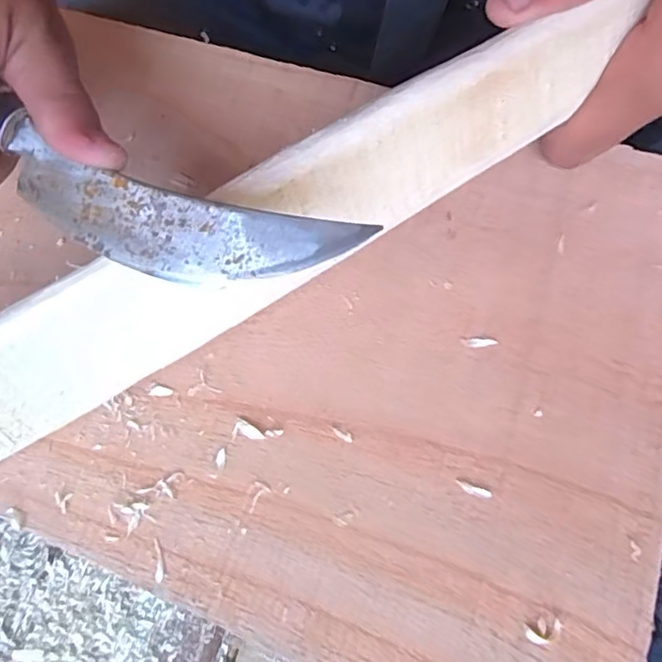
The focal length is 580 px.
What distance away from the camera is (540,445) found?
0.199 m

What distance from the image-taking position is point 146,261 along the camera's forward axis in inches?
6.06

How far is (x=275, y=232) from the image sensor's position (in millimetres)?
147

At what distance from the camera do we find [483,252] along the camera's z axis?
218 mm

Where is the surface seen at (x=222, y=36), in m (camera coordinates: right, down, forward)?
(-0.060, -0.160, 0.295)

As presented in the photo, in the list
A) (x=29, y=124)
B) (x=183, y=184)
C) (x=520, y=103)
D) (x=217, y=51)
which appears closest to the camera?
(x=29, y=124)

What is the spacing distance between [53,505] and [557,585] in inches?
6.05

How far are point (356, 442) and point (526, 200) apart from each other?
11.0 cm

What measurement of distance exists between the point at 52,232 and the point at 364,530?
6.12 inches

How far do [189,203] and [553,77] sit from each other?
0.125 m

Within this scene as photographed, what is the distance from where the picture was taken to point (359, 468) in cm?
19.4

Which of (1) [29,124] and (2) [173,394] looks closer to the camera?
(1) [29,124]

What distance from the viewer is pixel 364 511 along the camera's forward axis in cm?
19.0

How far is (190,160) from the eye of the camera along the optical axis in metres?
0.225

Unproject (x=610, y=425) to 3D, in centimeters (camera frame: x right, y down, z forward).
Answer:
(8.4, 2.8, 20.3)

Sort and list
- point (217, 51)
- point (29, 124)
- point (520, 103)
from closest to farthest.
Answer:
point (29, 124) < point (520, 103) < point (217, 51)

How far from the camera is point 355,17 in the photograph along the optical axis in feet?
0.830

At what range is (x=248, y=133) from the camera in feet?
0.757

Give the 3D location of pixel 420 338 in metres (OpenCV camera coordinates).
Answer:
(0.028, 0.001, 0.208)

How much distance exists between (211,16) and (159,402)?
220mm

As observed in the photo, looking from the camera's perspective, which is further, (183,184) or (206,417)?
(183,184)

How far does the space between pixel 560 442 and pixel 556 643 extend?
5.5 centimetres

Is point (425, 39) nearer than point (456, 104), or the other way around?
point (456, 104)
